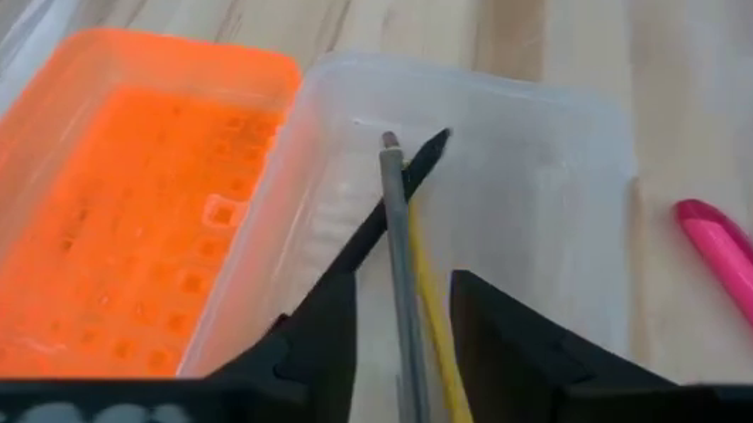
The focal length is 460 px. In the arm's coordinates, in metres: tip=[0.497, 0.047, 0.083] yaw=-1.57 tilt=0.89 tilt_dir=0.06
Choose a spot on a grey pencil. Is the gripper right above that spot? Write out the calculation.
Grey pencil: at (399, 281)
Going straight down, the gripper lands at: (408, 366)
Gap right in the image ≈ -0.003 m
Gap up in the image ≈ 0.033 m
Image right, in the arm's axes = (cos(yaw), sin(yaw)) = (cos(-1.57), sin(-1.57)) = (0.001, -1.000)
Image up, in the arm's axes = (-sin(yaw), cos(yaw)) = (1.000, 0.001)
Move = gap right * image right + gap up * image up = -0.003 * (0.001, -1.000) + 0.033 * (1.000, 0.001) = (0.033, 0.003) m
New position = tip + move = (0.497, 0.047) + (0.033, 0.003) = (0.530, 0.050) m
Distance to move = sqrt(0.033^2 + 0.003^2) = 0.033 m
Lined up (within 0.02 m)? 0.033 >= 0.02, so no
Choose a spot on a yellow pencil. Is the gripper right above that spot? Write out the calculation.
Yellow pencil: at (437, 327)
Going straight down, the gripper lands at: (408, 366)
Gap right in the image ≈ 0.011 m
Gap up in the image ≈ 0.015 m
Image right, in the arm's axes = (cos(yaw), sin(yaw)) = (cos(-1.57), sin(-1.57)) = (0.001, -1.000)
Image up, in the arm's axes = (-sin(yaw), cos(yaw)) = (1.000, 0.001)
Move = gap right * image right + gap up * image up = 0.011 * (0.001, -1.000) + 0.015 * (1.000, 0.001) = (0.015, -0.011) m
New position = tip + move = (0.497, 0.047) + (0.015, -0.011) = (0.512, 0.036) m
Distance to move = sqrt(0.015^2 + (-0.011)^2) = 0.019 m
Lined up (within 0.02 m)? 0.019 < 0.02, so yes
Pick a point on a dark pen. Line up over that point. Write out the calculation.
Dark pen: at (365, 239)
Going straight down, the gripper lands at: (408, 366)
Gap right in the image ≈ -0.016 m
Gap up in the image ≈ 0.046 m
Image right, in the arm's axes = (cos(yaw), sin(yaw)) = (cos(-1.57), sin(-1.57)) = (0.001, -1.000)
Image up, in the arm's axes = (-sin(yaw), cos(yaw)) = (1.000, 0.001)
Move = gap right * image right + gap up * image up = -0.016 * (0.001, -1.000) + 0.046 * (1.000, 0.001) = (0.046, 0.016) m
New position = tip + move = (0.497, 0.047) + (0.046, 0.016) = (0.543, 0.063) m
Distance to move = sqrt(0.046^2 + 0.016^2) = 0.049 m
Lined up to begin with (within 0.02 m)? 0.049 >= 0.02, so no
